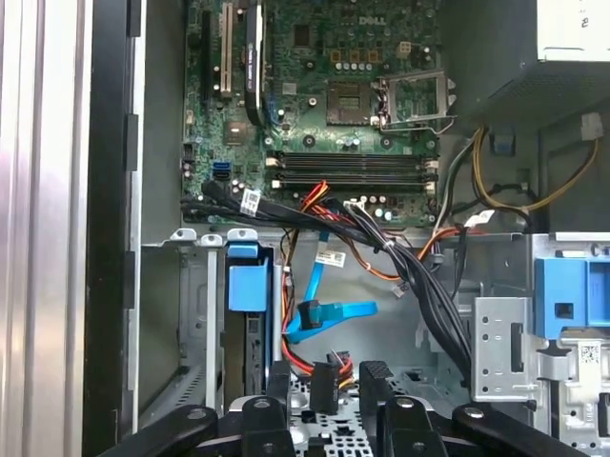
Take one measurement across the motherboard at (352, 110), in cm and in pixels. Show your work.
Physical size ≈ 24.5 cm
Endpoints: (185, 105), (445, 114)
Size in pixels = √((445 - 185)² + (114 - 105)²) = 260 px
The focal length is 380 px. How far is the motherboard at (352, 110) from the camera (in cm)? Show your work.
Distance from the camera = focal length · physical size / size in pixels = 380 · 24.5 / 260 = 35.8 cm
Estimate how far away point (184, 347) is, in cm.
37.1
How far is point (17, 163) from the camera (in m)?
0.377
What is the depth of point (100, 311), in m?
0.201
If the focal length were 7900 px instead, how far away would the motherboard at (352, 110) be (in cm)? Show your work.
Distance from the camera = focal length · physical size / size in pixels = 7900 · 24.5 / 260 = 744.4 cm
